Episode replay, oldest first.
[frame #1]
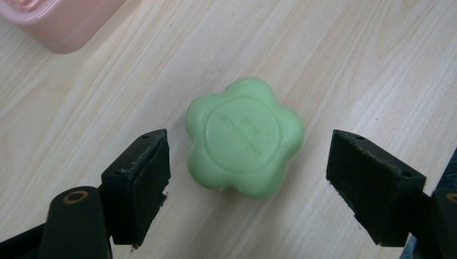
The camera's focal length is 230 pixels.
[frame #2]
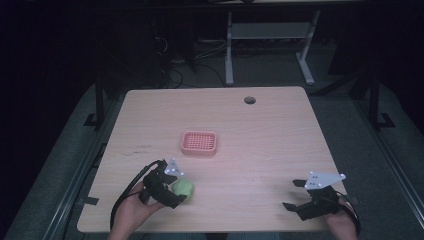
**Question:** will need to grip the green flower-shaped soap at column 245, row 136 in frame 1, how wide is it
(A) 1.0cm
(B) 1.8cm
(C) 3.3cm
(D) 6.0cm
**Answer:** D

